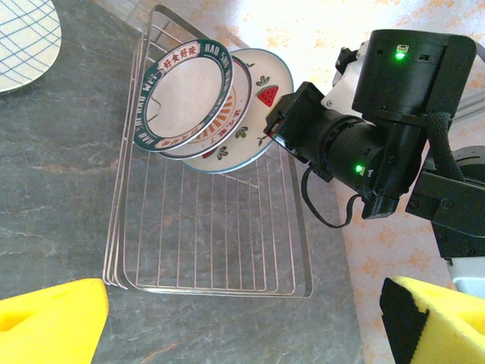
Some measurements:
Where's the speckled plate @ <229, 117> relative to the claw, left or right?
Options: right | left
left

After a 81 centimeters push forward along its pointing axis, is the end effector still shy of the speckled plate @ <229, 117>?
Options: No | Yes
No

